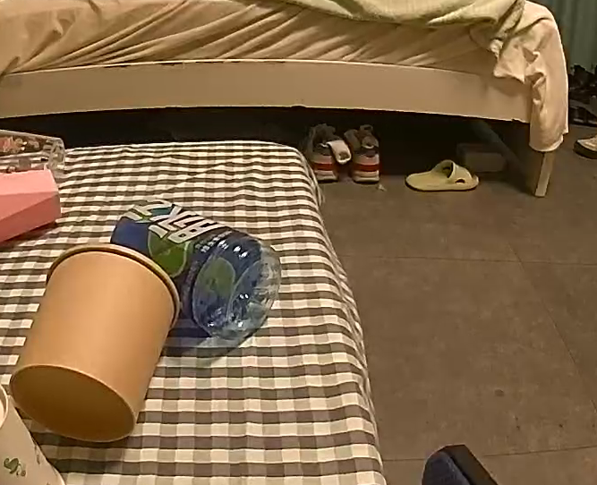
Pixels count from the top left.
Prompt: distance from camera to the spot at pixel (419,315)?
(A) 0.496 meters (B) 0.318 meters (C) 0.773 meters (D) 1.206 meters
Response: (D)

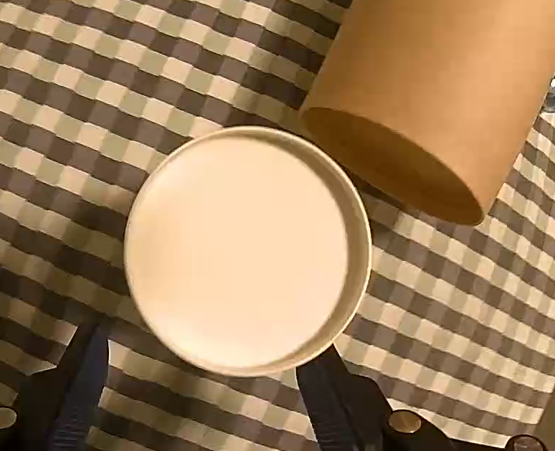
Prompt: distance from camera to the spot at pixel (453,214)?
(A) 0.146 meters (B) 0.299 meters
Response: (A)

